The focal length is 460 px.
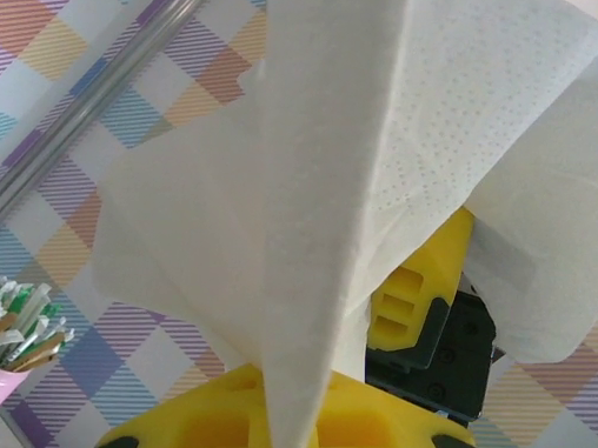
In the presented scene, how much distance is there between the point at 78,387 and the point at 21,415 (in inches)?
4.51

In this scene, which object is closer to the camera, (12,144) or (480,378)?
(480,378)

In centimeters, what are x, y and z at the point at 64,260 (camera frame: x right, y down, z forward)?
(-42.4, 6.6, 81.5)

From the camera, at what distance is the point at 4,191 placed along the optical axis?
2.667 ft

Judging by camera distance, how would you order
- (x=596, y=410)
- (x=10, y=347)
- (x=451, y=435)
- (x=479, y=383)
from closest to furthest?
(x=451, y=435) < (x=479, y=383) < (x=10, y=347) < (x=596, y=410)

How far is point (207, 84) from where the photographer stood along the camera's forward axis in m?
0.820

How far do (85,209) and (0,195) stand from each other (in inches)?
6.22

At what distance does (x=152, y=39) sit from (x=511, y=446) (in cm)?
88.3

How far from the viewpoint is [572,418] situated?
68.9 cm

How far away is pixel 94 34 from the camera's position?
0.749 m

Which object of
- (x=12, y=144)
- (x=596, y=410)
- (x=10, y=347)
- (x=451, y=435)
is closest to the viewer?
(x=451, y=435)

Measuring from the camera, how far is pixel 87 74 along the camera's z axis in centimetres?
79.8

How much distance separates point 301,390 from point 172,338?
756 mm

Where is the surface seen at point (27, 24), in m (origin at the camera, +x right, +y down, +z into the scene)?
(-0.395, -0.292, 0.643)

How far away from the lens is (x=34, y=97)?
2.443 feet

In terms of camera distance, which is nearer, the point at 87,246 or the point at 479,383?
the point at 479,383

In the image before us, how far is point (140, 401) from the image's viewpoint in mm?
761

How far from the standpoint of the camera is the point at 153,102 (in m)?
0.830

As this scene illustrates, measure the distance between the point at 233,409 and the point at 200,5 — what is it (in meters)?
0.898

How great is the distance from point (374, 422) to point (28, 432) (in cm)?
90.9

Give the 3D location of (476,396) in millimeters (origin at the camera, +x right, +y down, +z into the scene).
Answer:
(71, 69, 189)

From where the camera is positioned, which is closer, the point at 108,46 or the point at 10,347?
the point at 10,347

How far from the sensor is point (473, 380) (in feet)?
0.634
